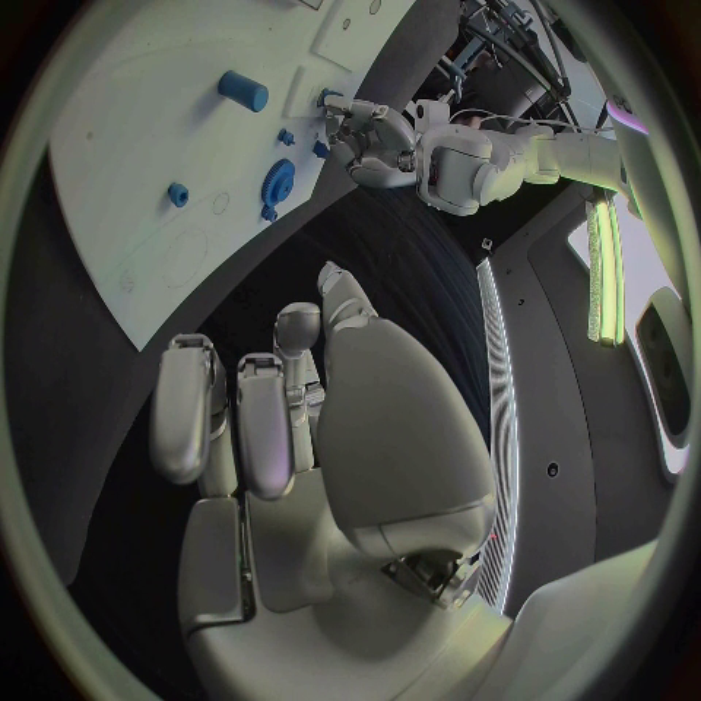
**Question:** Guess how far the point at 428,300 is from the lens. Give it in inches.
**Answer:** 49.4

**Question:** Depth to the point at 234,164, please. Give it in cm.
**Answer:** 14.7

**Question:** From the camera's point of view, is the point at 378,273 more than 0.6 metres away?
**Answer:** yes

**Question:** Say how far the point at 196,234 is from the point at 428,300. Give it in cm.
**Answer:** 132.7

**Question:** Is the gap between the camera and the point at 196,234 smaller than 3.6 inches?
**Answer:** no

